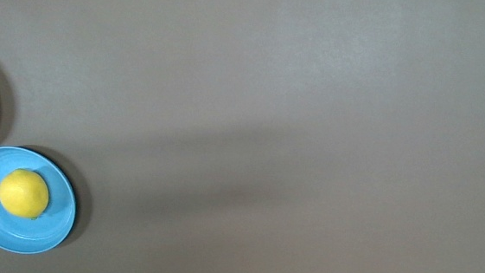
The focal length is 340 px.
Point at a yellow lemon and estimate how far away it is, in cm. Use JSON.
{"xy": [23, 193], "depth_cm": 54.6}
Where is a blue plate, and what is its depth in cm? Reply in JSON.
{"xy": [52, 226], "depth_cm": 60.4}
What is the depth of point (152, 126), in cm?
56.9
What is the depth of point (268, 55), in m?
0.54
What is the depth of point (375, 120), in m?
0.56
